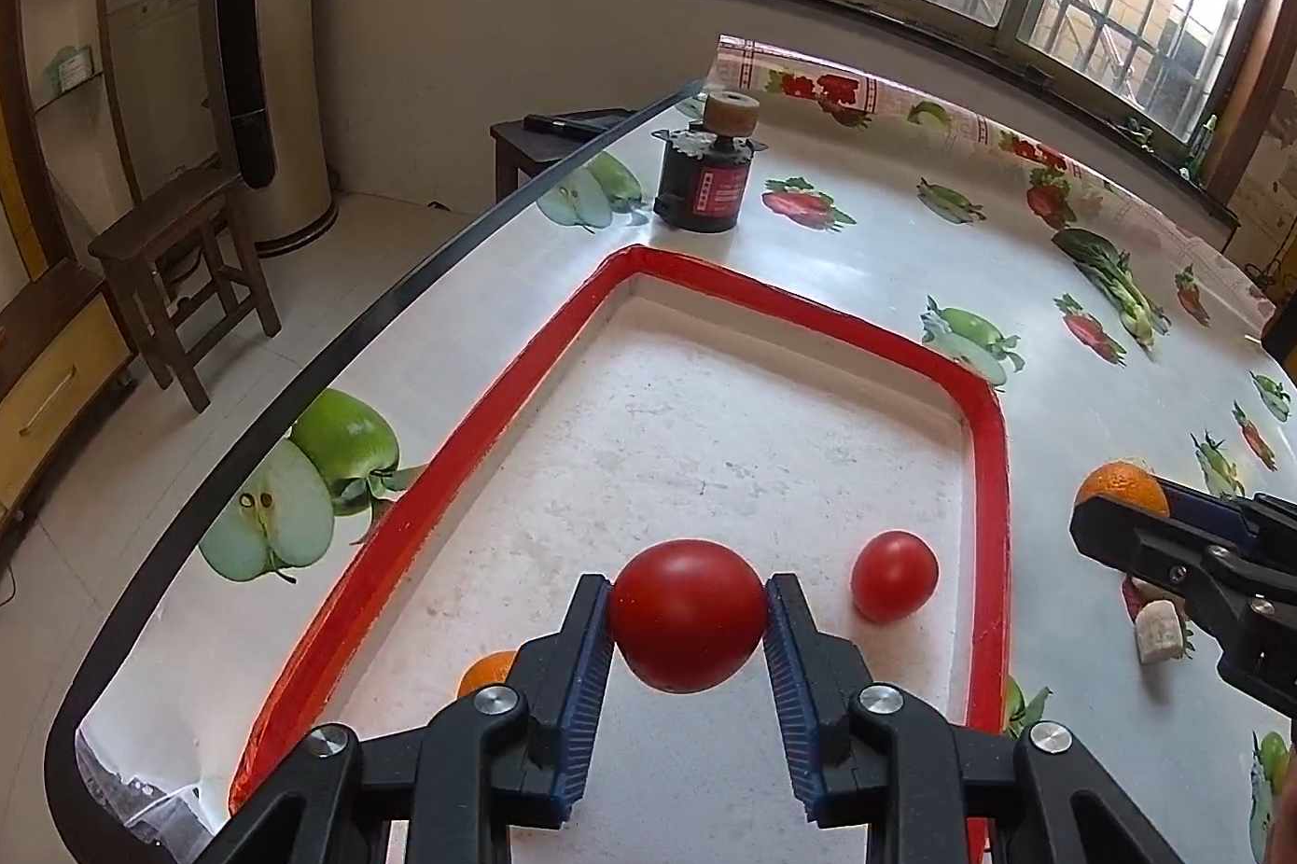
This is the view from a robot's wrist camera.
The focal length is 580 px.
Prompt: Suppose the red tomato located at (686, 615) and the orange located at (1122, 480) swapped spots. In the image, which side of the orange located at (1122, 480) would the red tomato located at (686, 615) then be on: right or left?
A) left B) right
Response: B)

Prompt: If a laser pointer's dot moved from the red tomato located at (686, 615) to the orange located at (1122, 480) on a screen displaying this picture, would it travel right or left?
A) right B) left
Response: A)

